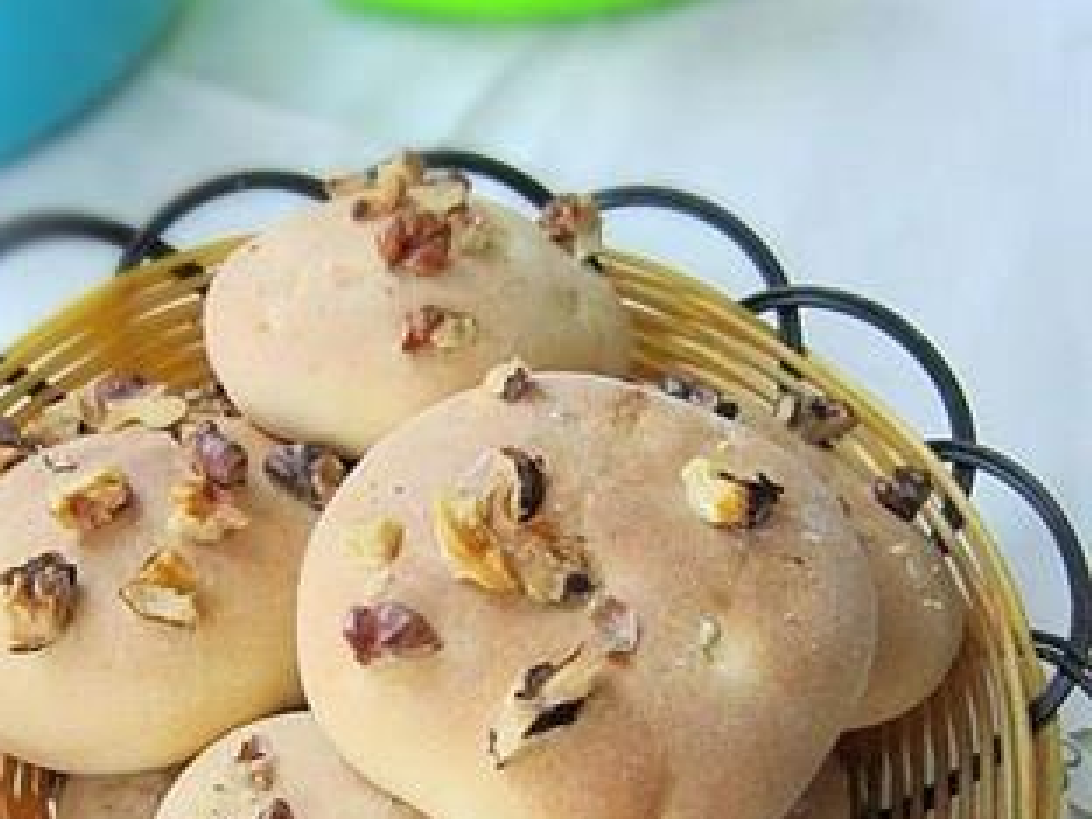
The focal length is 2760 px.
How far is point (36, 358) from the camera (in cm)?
53.6
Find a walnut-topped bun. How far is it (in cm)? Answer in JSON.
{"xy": [582, 628], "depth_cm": 44.7}
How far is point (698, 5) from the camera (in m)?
0.709
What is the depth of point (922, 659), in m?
0.481
